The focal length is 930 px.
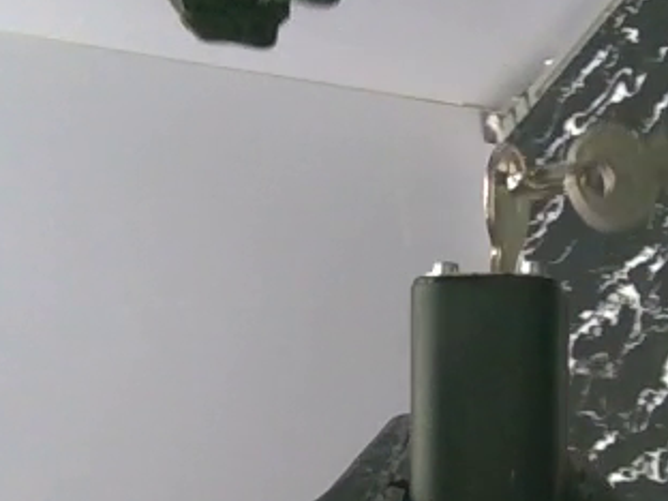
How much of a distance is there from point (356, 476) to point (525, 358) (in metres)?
0.034

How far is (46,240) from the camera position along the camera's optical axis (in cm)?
81.1

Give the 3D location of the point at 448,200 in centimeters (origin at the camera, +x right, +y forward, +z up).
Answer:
(12.0, 95.8, 5.1)

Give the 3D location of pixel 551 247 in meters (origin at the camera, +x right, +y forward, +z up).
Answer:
(0.207, 0.868, 0.004)

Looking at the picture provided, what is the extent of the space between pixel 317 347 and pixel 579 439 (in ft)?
0.812

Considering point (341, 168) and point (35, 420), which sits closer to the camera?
point (35, 420)

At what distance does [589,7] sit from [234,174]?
358mm

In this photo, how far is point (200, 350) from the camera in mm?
802

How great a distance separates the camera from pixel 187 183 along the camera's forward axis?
0.871 m

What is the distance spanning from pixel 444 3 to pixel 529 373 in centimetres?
81.0

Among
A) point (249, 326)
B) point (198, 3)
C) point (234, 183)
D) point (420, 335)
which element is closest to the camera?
point (420, 335)

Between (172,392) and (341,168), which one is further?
(341,168)

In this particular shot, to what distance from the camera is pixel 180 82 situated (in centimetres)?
91.8

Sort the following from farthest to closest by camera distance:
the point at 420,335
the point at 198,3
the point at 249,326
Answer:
the point at 249,326 > the point at 198,3 > the point at 420,335

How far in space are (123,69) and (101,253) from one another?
18.8cm

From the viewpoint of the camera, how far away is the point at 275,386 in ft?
2.645

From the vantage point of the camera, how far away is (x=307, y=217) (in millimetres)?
895

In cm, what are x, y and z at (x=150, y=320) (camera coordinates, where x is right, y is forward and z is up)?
(-14.7, 80.2, -6.0)

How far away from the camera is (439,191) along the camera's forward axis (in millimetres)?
958

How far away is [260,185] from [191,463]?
271 millimetres

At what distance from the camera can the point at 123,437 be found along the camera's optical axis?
0.752 m

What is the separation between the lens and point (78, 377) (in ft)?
2.509

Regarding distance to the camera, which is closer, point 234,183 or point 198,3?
point 198,3
